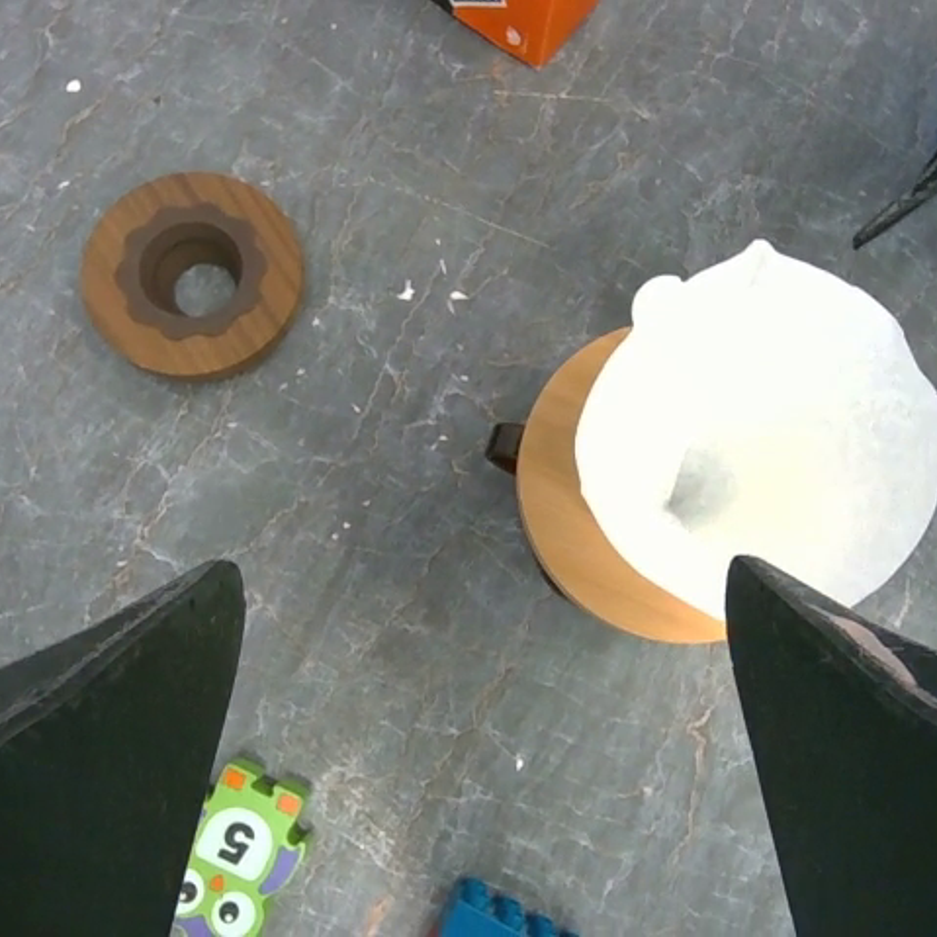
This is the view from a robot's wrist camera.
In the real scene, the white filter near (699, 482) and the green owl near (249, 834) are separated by 230mm, point to point.
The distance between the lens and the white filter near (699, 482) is 308mm.
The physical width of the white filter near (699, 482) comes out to 101mm.
